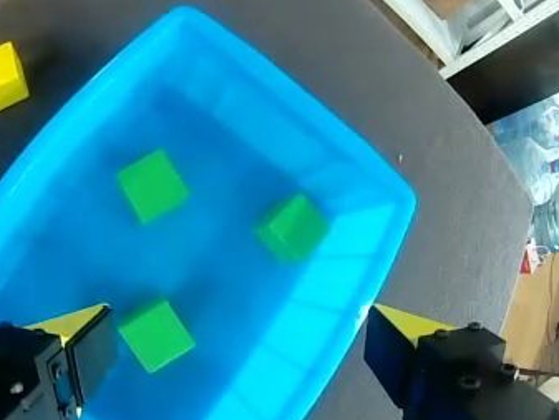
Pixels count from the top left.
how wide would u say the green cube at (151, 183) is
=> ~29 millimeters
